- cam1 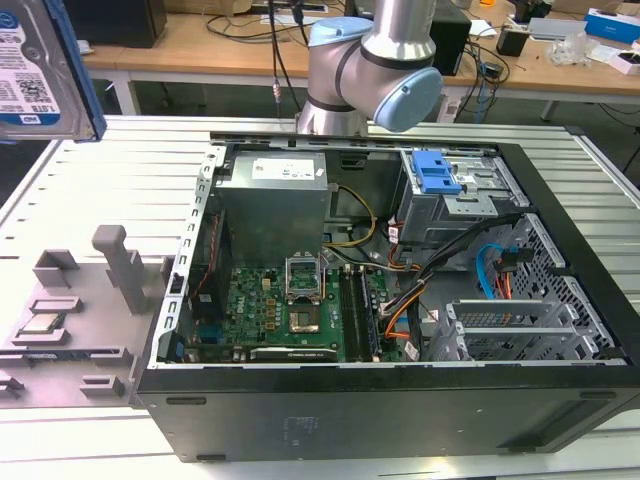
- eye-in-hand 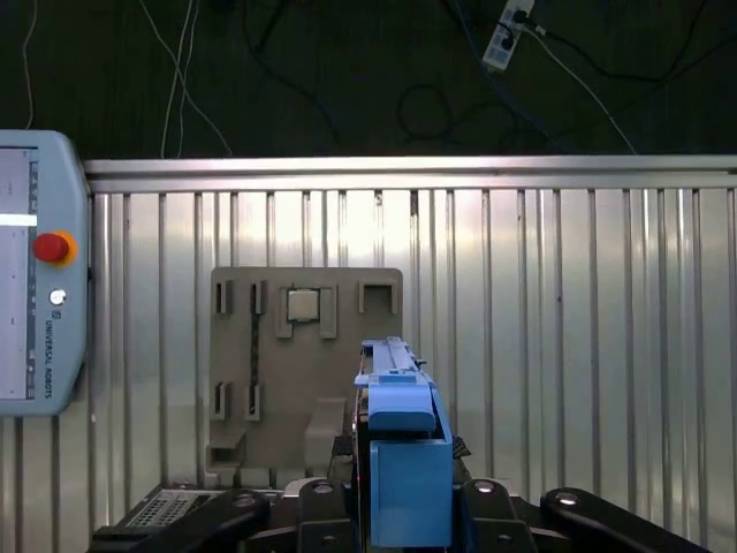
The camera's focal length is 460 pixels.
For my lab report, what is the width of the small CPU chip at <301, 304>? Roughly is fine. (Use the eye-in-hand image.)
Approximately 3 cm
